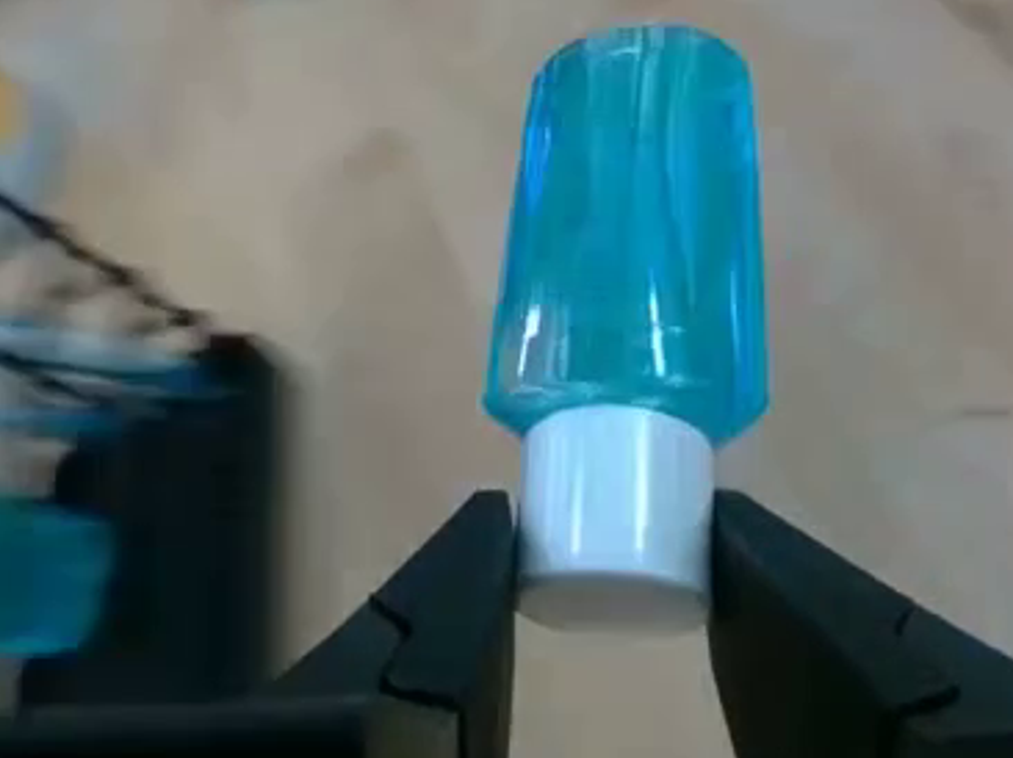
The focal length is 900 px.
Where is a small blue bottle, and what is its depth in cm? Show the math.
Location: (626, 344)
Opposite edges: (496, 327), (762, 327)
Apparent span = 762 - 496 = 266 px
Physical span ~ 3.4 cm
Depth = focal length * physical span / apparent span = 900 * 3.4 / 266 = 11.5 cm
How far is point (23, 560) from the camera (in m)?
0.22
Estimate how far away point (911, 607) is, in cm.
7.5
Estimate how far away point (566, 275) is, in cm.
11.2
